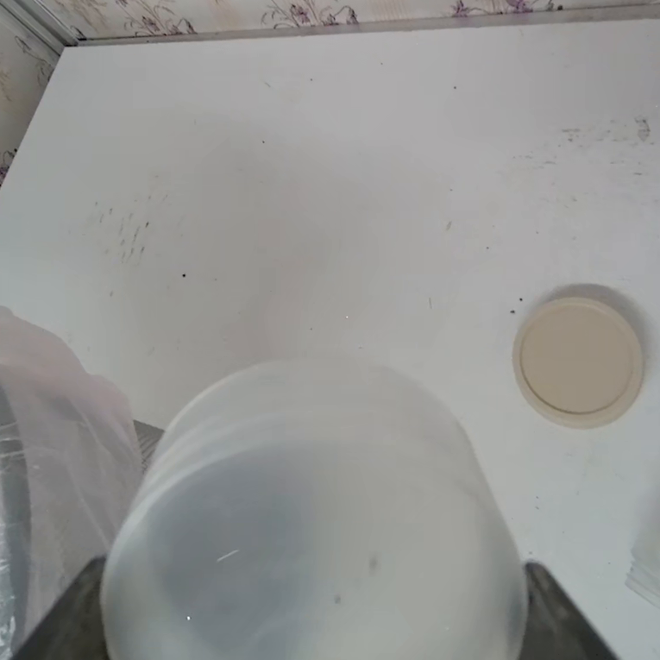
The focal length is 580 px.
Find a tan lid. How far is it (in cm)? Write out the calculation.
Position in the image: (575, 344)
Opposite edges: (538, 411), (619, 314)
Size in pixels = sqrt((619 - 538)^2 + (411 - 314)^2) = 126 px
Physical size: about 8.2 cm
Depth = focal length * physical size / size in pixels = 580 * 8.2 / 126 = 37.7 cm
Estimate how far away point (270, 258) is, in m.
0.542
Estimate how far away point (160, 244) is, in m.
0.610
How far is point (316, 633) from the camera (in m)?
0.084
